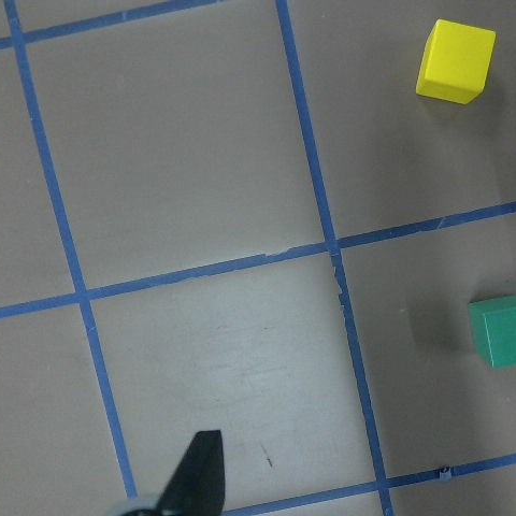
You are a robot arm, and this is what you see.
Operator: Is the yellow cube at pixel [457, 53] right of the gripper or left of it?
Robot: right
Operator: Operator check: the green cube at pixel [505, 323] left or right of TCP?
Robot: right
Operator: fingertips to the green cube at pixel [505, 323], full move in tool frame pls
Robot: 5.2 in right, 1.0 in down and 10.4 in forward
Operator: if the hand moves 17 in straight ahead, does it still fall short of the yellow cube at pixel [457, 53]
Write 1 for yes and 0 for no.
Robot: 0
